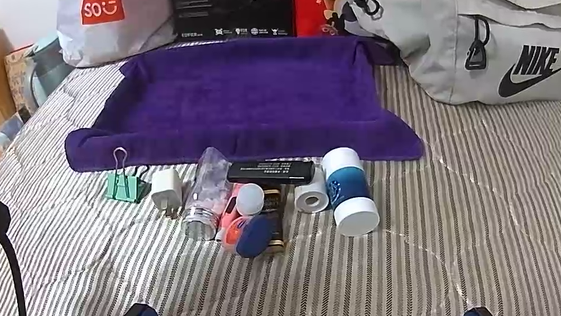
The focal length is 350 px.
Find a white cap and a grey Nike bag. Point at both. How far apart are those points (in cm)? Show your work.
White cap: pixel (355, 216), depth ≈ 27.6 cm
Grey Nike bag: pixel (475, 32), depth ≈ 33.7 cm
Difference in the image plane ≈ 26.0 cm
Depth difference = 33.7 - 27.6 = 6.1 cm
Total distance = sqrt(difference in the image plane^2 + depth difference^2) = sqrt(26.0^2 + 6.1^2) = 26.7 cm
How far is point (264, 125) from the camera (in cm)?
33.5
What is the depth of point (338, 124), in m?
0.334
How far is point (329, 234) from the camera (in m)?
0.300
